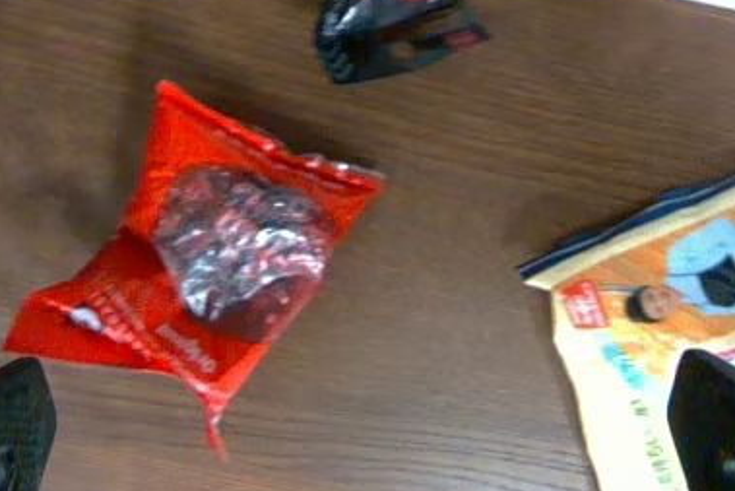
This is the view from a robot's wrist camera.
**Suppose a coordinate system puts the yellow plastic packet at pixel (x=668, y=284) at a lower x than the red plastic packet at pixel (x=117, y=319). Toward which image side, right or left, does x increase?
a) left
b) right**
a)

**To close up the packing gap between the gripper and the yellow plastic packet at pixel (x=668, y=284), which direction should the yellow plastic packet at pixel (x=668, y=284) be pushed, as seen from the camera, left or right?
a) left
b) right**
a)

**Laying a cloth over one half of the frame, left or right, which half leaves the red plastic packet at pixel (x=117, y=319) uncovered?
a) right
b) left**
a)

